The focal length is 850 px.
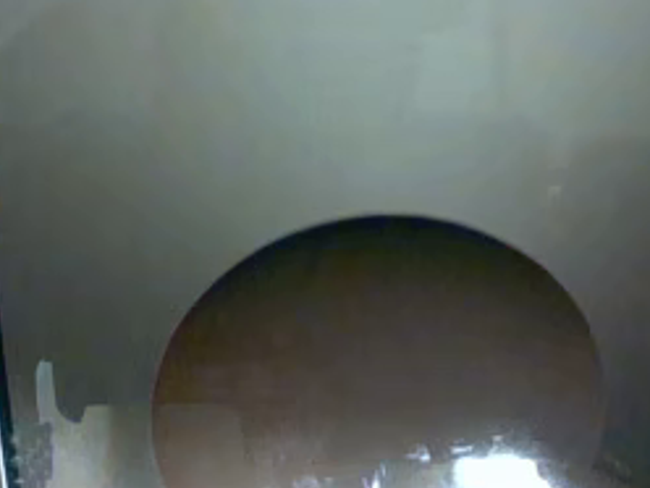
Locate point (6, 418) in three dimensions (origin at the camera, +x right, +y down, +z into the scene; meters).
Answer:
(-0.032, 0.018, 0.085)

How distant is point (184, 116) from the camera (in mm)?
75

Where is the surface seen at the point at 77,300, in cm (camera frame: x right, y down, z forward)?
(-2.4, 0.5, 8.0)

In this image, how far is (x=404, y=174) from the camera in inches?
3.06

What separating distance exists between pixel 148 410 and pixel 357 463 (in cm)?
2.2

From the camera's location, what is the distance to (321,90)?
7.5cm

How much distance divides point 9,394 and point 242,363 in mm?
24

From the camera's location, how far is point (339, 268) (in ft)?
0.264

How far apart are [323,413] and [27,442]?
3.1cm

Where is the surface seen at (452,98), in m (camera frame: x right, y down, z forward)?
(0.011, -0.013, 0.076)

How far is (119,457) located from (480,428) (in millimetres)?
38

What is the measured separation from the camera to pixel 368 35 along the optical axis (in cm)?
7.3

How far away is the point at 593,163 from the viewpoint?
0.079 m

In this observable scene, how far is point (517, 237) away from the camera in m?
0.080

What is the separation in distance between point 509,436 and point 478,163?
0.096 feet

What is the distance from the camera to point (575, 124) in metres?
0.077

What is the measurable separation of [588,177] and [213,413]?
1.68 inches

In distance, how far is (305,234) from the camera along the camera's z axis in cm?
7.9
